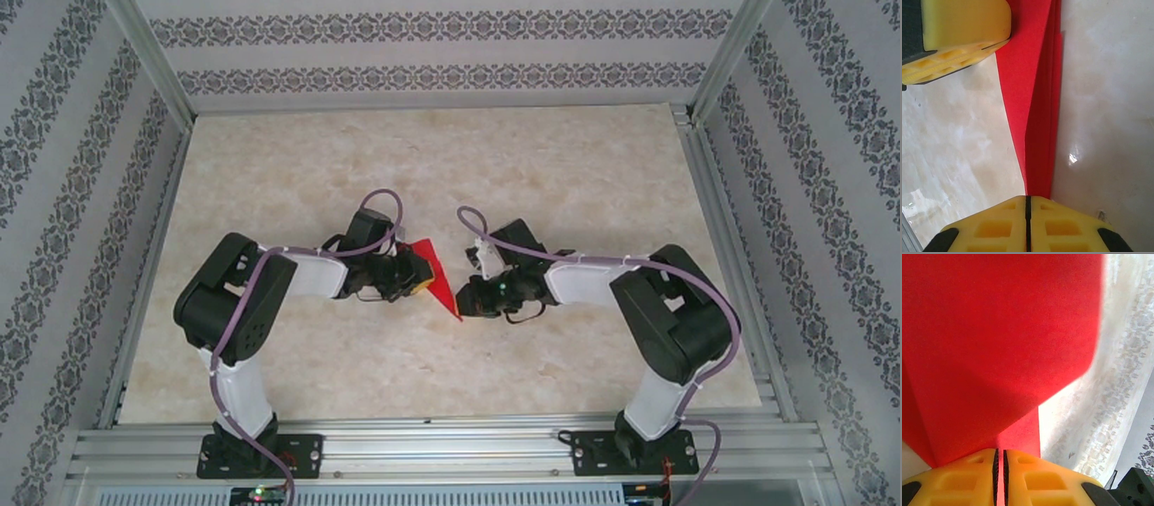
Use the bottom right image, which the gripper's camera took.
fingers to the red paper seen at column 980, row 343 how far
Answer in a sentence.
Measured from the fingertips, the red paper seen at column 980, row 343 is 5.2 cm away.
